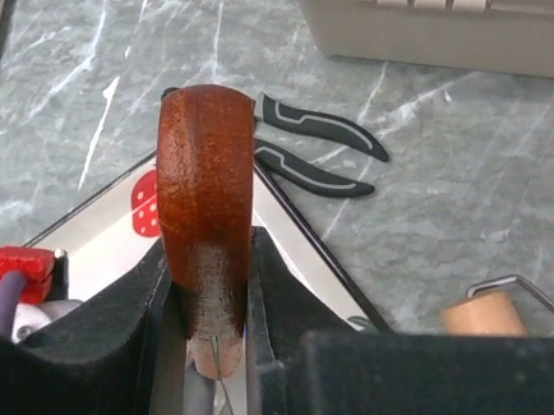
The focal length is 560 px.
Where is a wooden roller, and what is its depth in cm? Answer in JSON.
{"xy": [206, 114], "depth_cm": 8.9}
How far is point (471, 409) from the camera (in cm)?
3.1
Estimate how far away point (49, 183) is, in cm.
43.7
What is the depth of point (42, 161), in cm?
44.5
